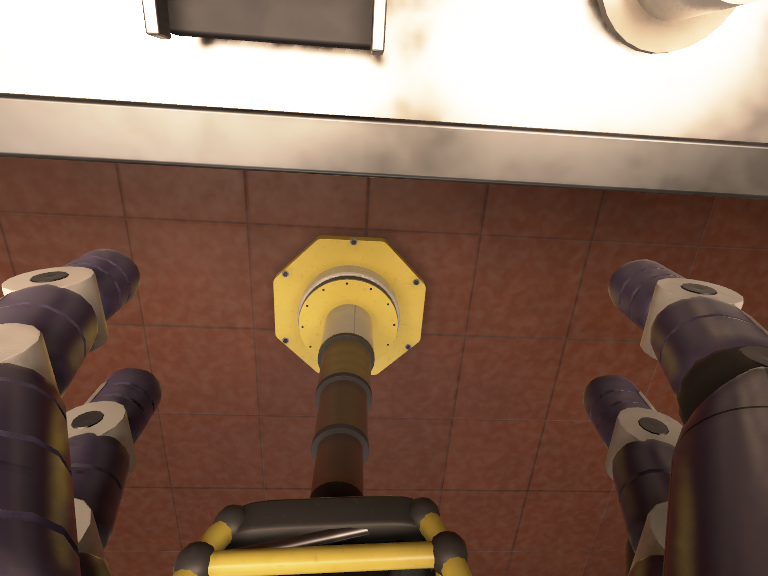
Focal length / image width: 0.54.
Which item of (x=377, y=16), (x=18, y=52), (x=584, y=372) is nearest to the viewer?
(x=377, y=16)

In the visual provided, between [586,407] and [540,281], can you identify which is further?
[540,281]

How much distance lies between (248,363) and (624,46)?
5.382 ft

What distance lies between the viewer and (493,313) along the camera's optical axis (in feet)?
5.563

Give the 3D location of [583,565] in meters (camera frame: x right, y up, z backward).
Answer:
(1.076, -1.497, -2.307)

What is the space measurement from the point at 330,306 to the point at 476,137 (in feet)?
3.791

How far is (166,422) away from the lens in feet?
5.990

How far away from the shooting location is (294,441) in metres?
1.896

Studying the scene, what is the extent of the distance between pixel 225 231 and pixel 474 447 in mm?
1418

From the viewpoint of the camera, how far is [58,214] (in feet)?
4.831

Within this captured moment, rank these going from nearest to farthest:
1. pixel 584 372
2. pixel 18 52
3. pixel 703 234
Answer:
pixel 18 52, pixel 703 234, pixel 584 372

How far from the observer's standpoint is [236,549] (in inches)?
23.16

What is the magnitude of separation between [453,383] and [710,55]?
1.561m

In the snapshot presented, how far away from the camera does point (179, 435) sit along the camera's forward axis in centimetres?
185.5

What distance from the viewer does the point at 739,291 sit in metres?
1.707

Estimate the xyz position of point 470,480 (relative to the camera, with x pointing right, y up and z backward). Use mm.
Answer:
(411, -915, -2033)

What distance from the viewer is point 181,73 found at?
366 mm

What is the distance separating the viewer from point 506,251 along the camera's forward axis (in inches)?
62.91

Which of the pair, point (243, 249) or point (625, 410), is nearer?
point (625, 410)

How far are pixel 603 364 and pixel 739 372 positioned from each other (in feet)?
6.344

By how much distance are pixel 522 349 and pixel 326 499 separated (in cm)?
128.2

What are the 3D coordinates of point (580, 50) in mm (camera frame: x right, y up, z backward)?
(171, 207, -373)

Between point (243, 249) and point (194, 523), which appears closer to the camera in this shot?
point (243, 249)
